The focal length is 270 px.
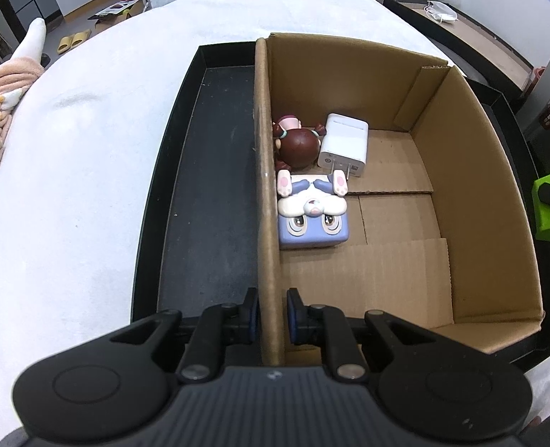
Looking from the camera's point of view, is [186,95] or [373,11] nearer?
[186,95]

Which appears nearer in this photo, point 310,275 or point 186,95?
point 310,275

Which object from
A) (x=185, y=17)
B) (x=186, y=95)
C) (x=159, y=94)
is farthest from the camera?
(x=185, y=17)

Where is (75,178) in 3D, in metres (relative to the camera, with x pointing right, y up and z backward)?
(-0.211, 0.049, -0.220)

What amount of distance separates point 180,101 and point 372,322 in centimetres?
22.5

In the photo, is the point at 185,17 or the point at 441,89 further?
the point at 185,17

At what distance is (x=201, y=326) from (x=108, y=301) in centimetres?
14.9

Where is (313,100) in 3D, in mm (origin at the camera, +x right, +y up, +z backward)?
(31, 98, -194)

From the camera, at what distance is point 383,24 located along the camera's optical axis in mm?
327

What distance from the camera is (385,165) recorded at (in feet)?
0.70

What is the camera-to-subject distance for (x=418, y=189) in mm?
207

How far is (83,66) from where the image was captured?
29.4 cm

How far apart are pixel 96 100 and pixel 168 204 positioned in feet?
0.72

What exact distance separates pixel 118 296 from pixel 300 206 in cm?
15.4

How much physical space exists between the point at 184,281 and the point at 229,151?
0.373ft

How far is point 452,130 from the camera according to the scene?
0.541ft

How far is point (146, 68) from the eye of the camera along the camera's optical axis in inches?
10.92

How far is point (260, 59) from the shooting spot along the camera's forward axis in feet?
0.45

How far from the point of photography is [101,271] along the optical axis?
0.18 m

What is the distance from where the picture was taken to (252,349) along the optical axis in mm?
163

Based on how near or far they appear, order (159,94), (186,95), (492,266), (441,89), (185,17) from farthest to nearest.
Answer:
1. (185,17)
2. (159,94)
3. (186,95)
4. (441,89)
5. (492,266)

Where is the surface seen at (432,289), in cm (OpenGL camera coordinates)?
(12.5, -5.2, -18.0)

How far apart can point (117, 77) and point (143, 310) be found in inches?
12.19
